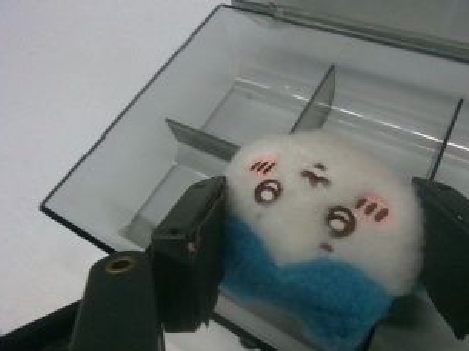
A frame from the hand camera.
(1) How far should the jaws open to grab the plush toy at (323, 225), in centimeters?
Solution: 5.0cm.
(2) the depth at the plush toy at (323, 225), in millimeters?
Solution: 72mm.
